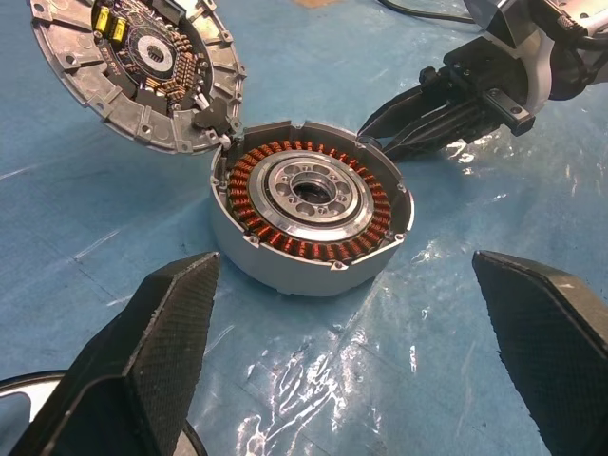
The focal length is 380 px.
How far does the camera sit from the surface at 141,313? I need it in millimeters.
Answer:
About 69 mm from the camera.
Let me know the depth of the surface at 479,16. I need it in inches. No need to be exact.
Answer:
Depth: 8 in.
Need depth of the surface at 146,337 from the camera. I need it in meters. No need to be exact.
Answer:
It's roughly 0.06 m from the lens.
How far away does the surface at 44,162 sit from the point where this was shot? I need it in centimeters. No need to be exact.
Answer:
The camera is 18 cm from the surface at 44,162.
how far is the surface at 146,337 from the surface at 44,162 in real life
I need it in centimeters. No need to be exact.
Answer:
About 16 cm.
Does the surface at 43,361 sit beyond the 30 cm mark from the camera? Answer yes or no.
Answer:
No
